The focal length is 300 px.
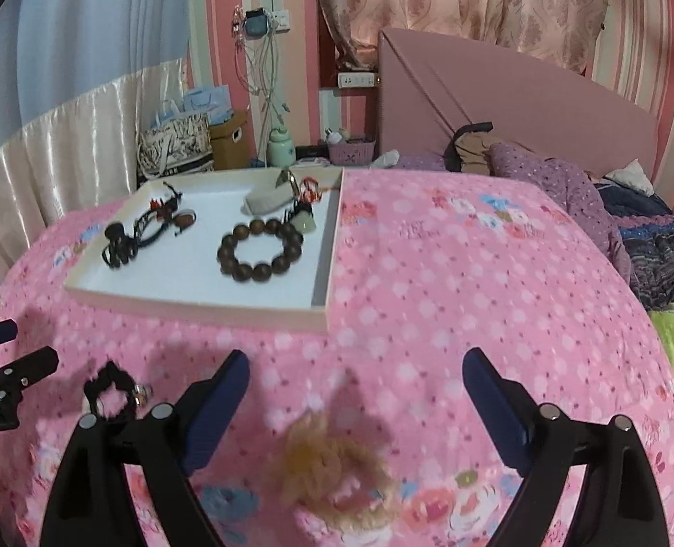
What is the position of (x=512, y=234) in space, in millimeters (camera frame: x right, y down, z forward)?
(217, -48, 316)

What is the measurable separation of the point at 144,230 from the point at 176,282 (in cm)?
14.6

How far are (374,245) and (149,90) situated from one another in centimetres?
97.9

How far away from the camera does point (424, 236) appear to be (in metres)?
0.313

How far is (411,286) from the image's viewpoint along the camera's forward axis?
0.270 metres

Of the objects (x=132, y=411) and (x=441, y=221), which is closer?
(x=132, y=411)

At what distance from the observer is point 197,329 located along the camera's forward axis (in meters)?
0.247

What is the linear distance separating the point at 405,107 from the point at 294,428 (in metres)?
1.114

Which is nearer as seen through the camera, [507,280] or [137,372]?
[137,372]

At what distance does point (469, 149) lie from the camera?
980 millimetres

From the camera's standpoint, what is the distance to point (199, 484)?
0.149 metres

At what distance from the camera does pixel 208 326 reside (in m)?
0.249

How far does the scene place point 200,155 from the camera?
0.810m

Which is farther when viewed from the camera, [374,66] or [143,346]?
[374,66]

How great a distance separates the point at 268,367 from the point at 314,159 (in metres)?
1.113

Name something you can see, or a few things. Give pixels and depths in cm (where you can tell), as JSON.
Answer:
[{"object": "pink floral bedspread", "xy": [474, 289], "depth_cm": 25.9}, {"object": "fuzzy tan scrunchie", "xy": [335, 471], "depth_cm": 15.0}, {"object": "white band", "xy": [270, 201]}, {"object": "white shallow tray", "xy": [200, 306], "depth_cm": 22.8}, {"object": "brown bead bracelet", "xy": [260, 251]}, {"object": "black scrunchie", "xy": [112, 395]}]

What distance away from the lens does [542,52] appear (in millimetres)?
828

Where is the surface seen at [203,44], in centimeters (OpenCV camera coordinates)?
(-56.1, -92.1, 83.8)
